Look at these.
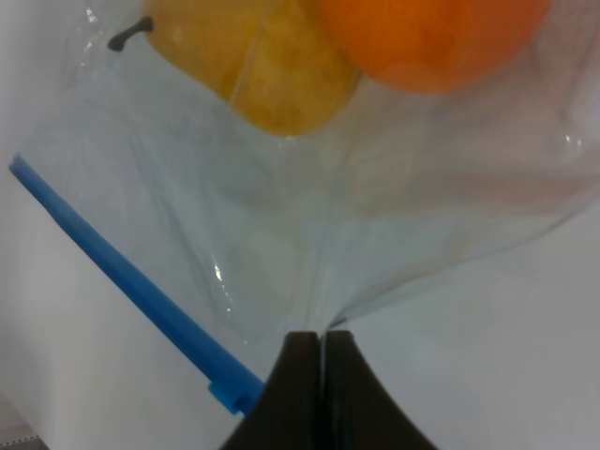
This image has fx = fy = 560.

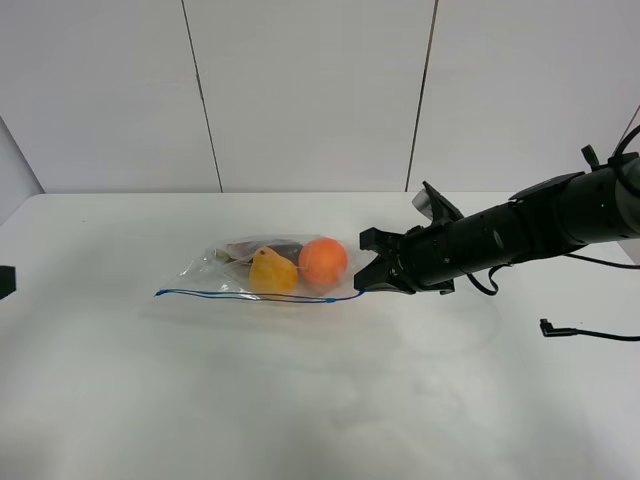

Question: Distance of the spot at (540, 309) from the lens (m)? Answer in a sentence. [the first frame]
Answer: The distance from the camera to the spot at (540, 309) comes out to 0.159 m.

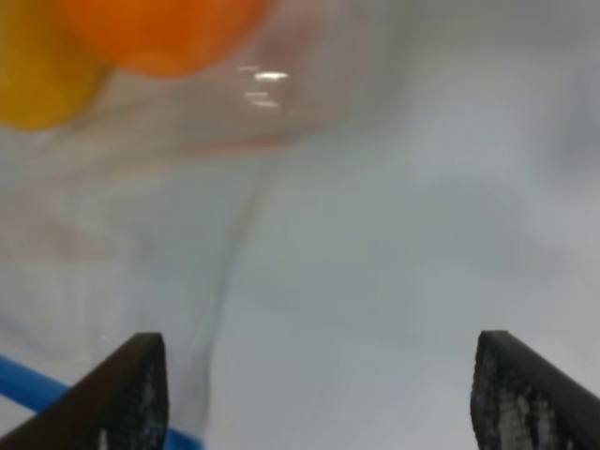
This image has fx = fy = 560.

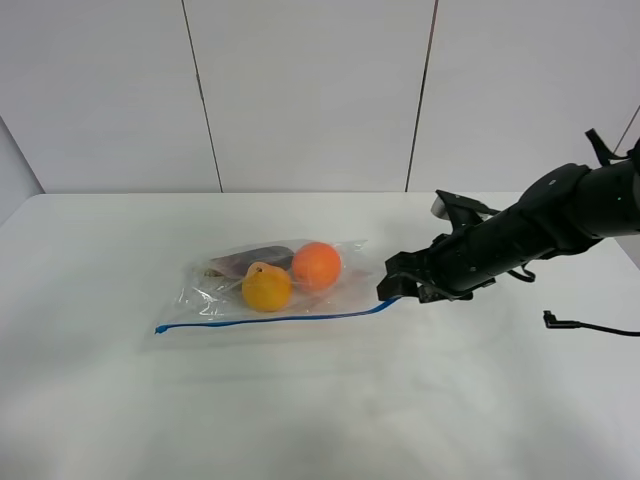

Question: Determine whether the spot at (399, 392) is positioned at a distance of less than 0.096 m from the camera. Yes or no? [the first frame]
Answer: no

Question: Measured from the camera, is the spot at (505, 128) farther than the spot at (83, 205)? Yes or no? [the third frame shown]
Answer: no

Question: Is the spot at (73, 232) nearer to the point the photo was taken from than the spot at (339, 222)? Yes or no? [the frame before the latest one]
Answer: no

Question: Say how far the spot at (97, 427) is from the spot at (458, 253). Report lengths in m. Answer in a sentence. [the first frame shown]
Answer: The spot at (458, 253) lies at a distance from the spot at (97, 427) of about 0.246 m.

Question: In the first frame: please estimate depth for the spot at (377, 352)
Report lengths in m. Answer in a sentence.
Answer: The spot at (377, 352) appears at a camera distance of 0.195 m.

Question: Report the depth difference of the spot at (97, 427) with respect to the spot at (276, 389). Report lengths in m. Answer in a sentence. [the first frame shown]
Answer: Depth-wise, the spot at (97, 427) exceeds the spot at (276, 389) by 0.239 m.

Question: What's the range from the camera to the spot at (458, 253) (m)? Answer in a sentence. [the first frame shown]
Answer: The distance from the camera to the spot at (458, 253) comes out to 0.188 m.

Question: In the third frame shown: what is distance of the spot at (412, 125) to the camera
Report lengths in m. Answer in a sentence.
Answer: The z-distance from the camera to the spot at (412, 125) is 0.157 m.

